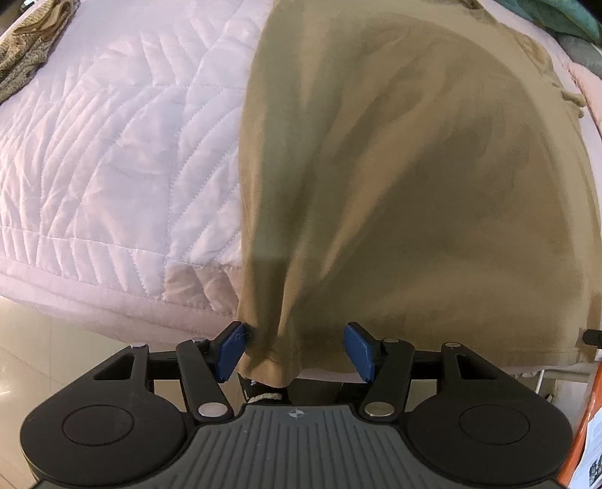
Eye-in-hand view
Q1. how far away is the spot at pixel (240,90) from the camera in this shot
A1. 179 mm

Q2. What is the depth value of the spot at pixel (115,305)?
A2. 143 mm

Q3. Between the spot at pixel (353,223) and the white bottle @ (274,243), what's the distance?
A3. I can't answer that: there isn't a white bottle in the photo.

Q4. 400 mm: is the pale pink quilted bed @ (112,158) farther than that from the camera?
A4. Nope

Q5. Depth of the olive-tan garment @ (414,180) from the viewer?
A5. 145 mm

